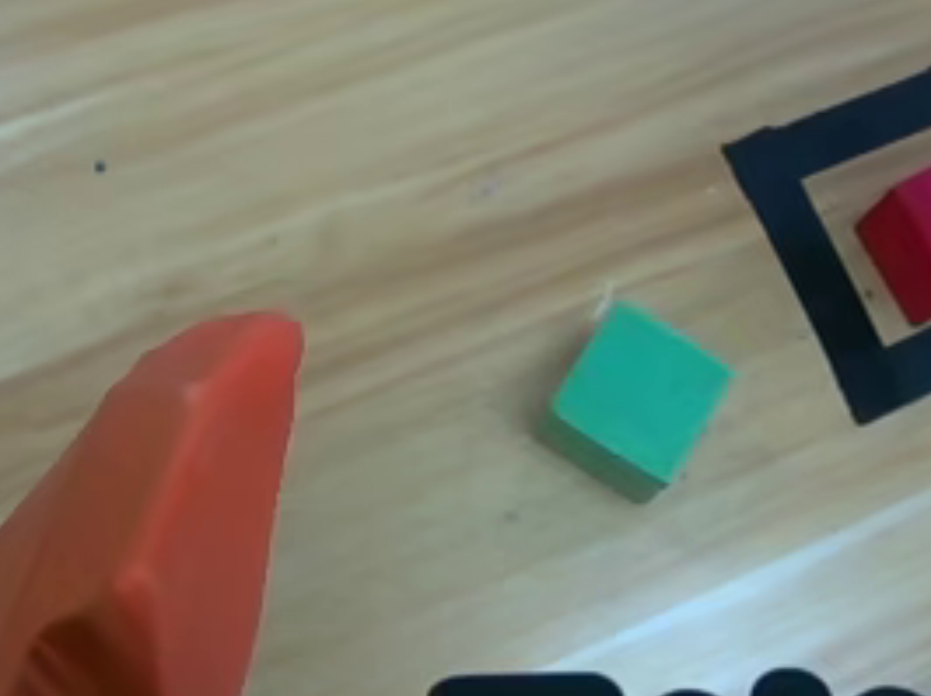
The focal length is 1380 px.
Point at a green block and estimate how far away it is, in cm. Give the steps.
Position in the image: (642, 389)
Edges: (576, 366), (695, 441)
Apparent span = sqrt((695 - 576)**2 + (441 - 366)**2) = 141 px
True span ~ 3.9 cm
Distance from the camera = focal length * true span / apparent span = 1380 * 3.9 / 141 = 38.2 cm
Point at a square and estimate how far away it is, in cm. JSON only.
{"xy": [883, 372], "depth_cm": 44.7}
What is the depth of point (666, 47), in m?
0.471
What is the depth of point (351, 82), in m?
0.449
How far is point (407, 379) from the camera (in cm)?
42.3
